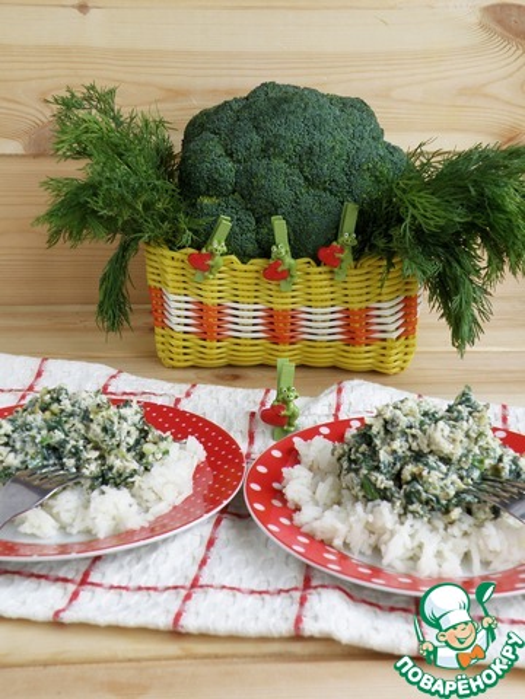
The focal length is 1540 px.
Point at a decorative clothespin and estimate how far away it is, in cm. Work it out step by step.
Pixel: (283, 402)
Edge pixels: (279, 439), (288, 360)
Size in pixels = √((288 - 279)² + (439 - 360)²) = 80 px
Actual size ≈ 4.9 cm
Distance = focal length · actual size / size in pixels = 1540 · 4.9 / 80 = 94.3 cm
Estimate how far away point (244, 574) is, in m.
0.809
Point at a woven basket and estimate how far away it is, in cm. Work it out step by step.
Pixel: (283, 316)
Edge pixels: (152, 307), (414, 322)
Size in pixels = √((414 - 152)² + (322 - 307)²) = 262 px
Actual size ≈ 17.8 cm
Distance = focal length · actual size / size in pixels = 1540 · 17.8 / 262 = 104.6 cm
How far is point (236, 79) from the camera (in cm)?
116.0
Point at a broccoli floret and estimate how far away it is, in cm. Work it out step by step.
Pixel: (285, 165)
Edge pixels: (180, 182), (401, 150)
Size in pixels = √((401 - 180)² + (182 - 150)²) = 223 px
Actual size ≈ 14.9 cm
Distance = focal length · actual size / size in pixels = 1540 · 14.9 / 223 = 102.9 cm
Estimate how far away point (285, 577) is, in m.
0.804
